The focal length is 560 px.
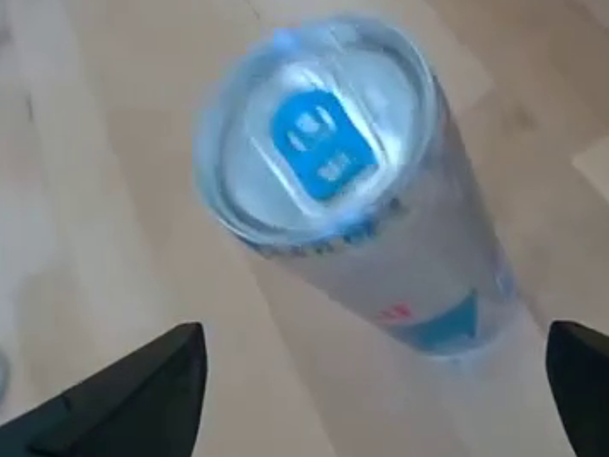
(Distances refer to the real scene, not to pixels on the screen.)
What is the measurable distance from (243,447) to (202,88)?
195 millimetres

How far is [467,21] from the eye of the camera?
10.21 inches

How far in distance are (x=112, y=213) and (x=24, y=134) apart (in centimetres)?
11.4

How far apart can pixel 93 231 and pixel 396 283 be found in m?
0.23

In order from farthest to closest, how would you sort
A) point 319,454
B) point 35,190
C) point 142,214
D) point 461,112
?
point 35,190 → point 142,214 → point 461,112 → point 319,454

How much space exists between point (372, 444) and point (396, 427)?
0.01 m

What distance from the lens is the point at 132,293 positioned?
0.29 meters

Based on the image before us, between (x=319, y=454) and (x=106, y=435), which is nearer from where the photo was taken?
(x=106, y=435)

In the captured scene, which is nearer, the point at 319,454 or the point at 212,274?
the point at 319,454

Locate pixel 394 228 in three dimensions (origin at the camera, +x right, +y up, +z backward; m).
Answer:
(0.018, 0.000, -0.111)

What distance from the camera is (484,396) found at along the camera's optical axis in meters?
0.20

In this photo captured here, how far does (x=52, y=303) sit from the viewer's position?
1.013 feet

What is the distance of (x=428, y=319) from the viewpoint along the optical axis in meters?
0.16

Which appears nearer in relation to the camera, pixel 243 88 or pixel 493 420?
pixel 243 88

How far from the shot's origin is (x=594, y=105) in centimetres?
21.9

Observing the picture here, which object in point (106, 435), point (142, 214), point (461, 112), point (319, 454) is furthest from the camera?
point (142, 214)

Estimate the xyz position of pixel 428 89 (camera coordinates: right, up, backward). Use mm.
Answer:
(23, 26, -105)

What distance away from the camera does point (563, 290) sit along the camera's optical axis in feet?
0.65

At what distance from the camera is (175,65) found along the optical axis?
13.28 inches

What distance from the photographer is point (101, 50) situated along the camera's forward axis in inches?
14.73

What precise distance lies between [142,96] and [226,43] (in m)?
0.06

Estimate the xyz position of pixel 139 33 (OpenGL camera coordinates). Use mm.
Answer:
(-105, 124, -363)

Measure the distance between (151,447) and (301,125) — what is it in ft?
0.22
